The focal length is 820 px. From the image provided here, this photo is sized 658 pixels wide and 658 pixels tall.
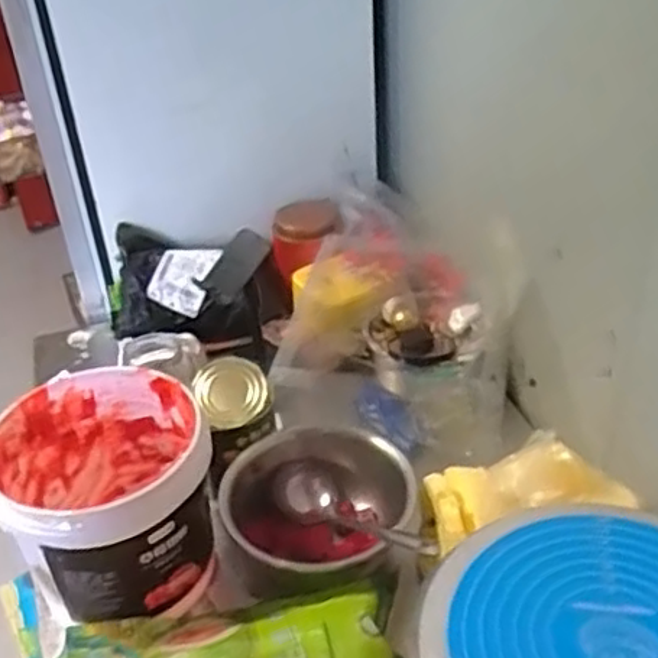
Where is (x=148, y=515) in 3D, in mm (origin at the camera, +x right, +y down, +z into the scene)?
(-158, 163, 709)

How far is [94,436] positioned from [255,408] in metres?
0.17

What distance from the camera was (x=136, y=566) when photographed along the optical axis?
73.7 centimetres

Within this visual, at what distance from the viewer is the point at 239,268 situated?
1044mm

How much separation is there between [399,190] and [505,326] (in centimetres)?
36.0

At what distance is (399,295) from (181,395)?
0.43 meters

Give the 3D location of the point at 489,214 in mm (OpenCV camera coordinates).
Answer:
(207, -147, 1061)

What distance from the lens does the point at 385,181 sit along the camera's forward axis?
1.31 metres

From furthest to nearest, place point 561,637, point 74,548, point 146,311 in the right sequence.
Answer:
point 146,311 → point 74,548 → point 561,637

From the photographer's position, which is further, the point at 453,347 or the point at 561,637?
the point at 453,347

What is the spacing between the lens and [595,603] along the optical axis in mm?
644

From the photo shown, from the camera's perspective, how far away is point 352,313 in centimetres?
110.5

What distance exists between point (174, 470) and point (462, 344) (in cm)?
46.7

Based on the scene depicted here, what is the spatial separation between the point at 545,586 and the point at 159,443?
432mm

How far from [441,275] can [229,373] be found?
37.5 cm

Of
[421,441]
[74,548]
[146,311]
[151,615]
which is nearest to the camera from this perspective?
[74,548]

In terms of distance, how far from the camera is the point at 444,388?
0.99 meters

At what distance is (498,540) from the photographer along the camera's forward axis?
701 millimetres

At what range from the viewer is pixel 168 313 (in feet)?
3.82

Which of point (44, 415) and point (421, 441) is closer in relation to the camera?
point (44, 415)

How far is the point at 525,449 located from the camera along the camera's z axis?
804 mm

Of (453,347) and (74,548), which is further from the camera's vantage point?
(453,347)

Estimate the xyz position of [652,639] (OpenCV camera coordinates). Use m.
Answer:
(0.244, 0.234, 0.613)
